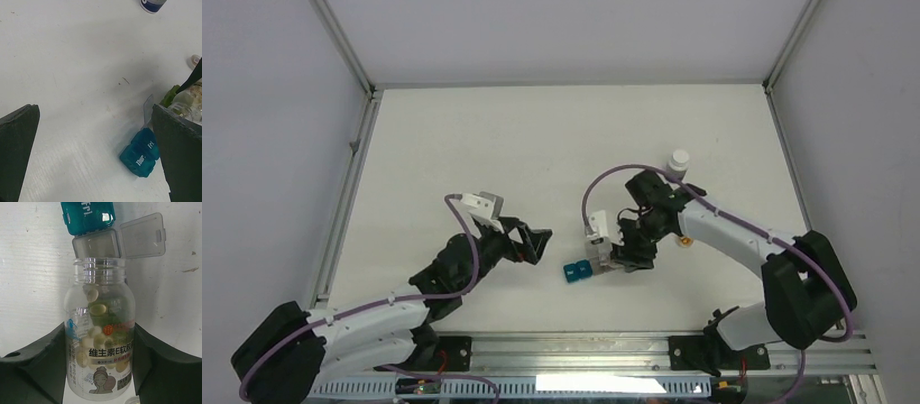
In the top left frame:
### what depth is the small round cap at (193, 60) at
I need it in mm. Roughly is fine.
409 millimetres

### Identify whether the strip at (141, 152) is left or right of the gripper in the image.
right

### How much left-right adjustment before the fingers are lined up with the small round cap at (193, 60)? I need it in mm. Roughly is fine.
209 millimetres right

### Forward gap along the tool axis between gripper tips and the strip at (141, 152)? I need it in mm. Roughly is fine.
11 millimetres

